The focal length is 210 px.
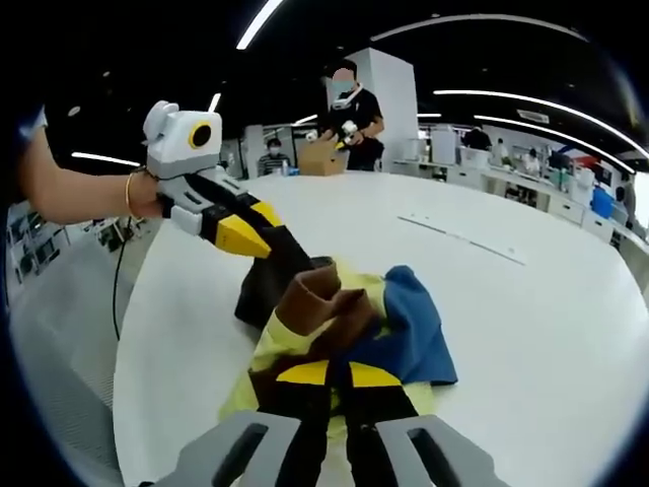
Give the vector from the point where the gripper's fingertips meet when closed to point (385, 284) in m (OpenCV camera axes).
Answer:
(0.034, -0.035, 0.060)

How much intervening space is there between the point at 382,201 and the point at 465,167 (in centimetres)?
182.9

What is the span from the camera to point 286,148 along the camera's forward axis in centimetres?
502.8

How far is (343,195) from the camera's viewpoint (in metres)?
0.68

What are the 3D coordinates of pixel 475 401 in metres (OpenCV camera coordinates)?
(0.108, 0.108, 0.113)

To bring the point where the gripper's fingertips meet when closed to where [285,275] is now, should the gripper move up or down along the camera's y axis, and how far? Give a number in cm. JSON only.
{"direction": "up", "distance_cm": 4.4}

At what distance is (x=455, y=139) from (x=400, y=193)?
1826 millimetres

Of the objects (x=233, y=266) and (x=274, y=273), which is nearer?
(x=274, y=273)

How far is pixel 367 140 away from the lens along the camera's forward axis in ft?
4.32

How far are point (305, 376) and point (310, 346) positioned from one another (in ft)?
0.08

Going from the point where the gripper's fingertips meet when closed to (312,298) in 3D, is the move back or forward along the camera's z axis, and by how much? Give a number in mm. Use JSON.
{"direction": "back", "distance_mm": 30}

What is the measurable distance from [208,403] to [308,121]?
20.551 ft

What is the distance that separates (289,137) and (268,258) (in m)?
5.91

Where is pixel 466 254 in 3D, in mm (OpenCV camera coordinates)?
(216, -12, 305)

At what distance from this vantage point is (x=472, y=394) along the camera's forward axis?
0.12m

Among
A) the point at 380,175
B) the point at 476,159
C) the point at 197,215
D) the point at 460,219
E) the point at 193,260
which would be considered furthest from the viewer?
the point at 476,159

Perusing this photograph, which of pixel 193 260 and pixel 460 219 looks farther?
pixel 460 219

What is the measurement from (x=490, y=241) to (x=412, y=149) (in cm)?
236.5

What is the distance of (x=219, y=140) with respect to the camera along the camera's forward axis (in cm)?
17.4

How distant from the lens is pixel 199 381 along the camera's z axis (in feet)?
0.47

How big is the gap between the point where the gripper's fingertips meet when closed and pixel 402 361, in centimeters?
3.2

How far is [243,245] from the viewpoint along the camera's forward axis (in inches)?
6.07

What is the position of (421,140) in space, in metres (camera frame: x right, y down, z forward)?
(1.020, -1.428, 2.103)

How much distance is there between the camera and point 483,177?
5.614ft

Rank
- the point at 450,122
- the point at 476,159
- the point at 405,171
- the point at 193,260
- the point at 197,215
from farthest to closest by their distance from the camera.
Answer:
the point at 450,122 > the point at 405,171 > the point at 476,159 > the point at 193,260 > the point at 197,215

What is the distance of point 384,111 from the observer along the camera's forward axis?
87.50 inches

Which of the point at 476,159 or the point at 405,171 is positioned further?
the point at 405,171
